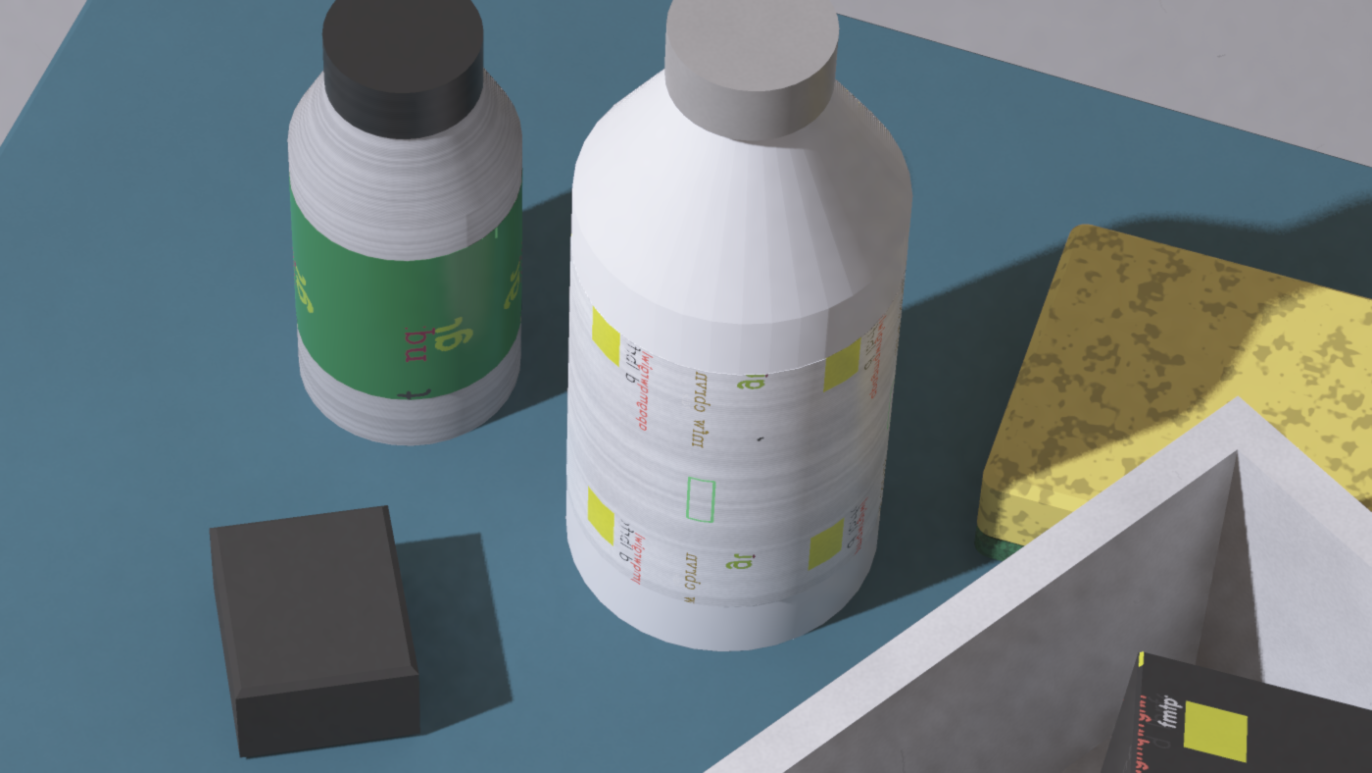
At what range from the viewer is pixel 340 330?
37.90 inches

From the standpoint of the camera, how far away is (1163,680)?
2.827 feet

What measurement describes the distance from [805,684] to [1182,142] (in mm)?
161

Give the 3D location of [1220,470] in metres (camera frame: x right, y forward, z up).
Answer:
(0.097, 0.898, -0.015)

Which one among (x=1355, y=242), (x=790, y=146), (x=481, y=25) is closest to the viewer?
(x=790, y=146)

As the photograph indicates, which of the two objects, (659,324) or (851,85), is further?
(851,85)

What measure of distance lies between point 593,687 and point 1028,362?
10.7 centimetres

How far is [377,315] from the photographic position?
37.56 inches

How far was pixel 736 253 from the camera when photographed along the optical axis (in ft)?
2.865

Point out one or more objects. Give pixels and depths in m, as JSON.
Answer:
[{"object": "bottle", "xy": [734, 332], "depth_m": 0.880}]

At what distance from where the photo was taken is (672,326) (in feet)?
2.896

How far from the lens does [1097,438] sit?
3.153 ft

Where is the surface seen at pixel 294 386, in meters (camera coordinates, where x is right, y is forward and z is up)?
(-0.078, 0.994, 0.000)

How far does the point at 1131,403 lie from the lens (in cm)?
96.6

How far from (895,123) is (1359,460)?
0.138m

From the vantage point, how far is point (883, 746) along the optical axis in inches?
34.40

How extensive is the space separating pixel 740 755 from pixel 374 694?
102mm

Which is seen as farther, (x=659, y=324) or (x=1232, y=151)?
(x=1232, y=151)
